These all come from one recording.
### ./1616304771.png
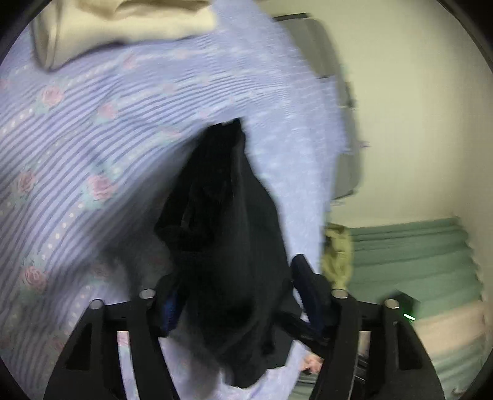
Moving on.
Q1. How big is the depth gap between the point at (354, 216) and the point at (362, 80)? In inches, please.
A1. 37.1 inches behind.

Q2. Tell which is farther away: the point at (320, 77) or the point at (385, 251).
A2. My answer is the point at (385, 251).

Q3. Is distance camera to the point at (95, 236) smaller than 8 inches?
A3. Yes.

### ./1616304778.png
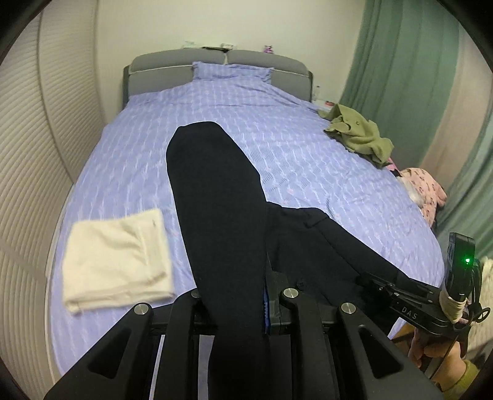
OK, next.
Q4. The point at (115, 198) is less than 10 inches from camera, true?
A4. No.

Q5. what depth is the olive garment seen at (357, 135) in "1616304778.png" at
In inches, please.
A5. Around 37.4 inches.

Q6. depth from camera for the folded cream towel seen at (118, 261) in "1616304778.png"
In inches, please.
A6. Estimated at 13.9 inches.

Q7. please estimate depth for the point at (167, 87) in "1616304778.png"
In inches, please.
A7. It's roughly 48.9 inches from the lens.

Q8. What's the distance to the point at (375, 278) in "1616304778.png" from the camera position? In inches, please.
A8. It's 7.6 inches away.

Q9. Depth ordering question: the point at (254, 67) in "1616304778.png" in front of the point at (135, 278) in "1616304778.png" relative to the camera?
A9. No.

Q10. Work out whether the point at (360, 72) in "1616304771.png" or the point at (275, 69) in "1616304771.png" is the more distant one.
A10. The point at (360, 72) in "1616304771.png", by depth.

